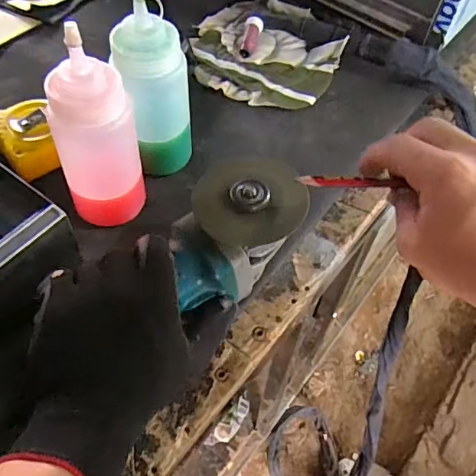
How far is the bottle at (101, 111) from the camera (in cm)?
39.9
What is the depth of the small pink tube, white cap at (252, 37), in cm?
60.3
